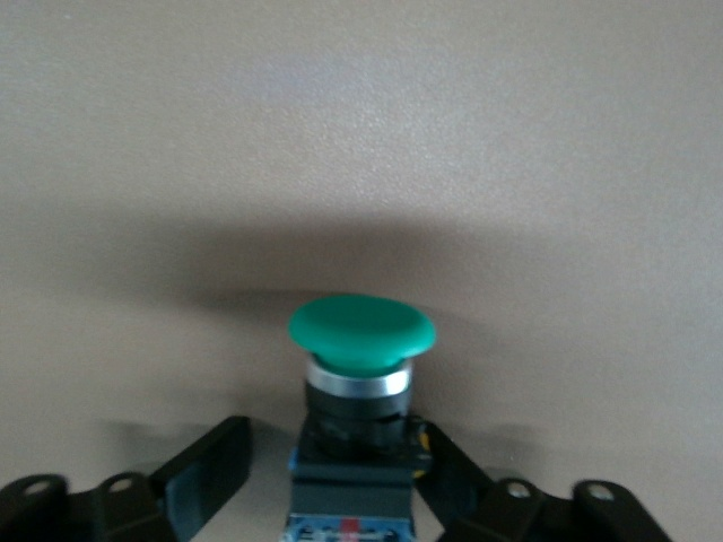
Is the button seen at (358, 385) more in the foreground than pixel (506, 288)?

yes

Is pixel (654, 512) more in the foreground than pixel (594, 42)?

no

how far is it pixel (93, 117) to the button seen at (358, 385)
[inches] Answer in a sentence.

That's roughly 4.2 in.

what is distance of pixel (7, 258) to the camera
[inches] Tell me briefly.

Maybe 5.2 in.

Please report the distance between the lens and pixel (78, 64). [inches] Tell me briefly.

Roughly 4.9 in from the viewpoint.

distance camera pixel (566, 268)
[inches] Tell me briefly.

About 5.2 in.

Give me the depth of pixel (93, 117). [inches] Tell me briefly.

Somewhere near 4.9 in.

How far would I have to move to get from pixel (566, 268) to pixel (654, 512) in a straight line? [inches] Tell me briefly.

Just about 3.5 in.

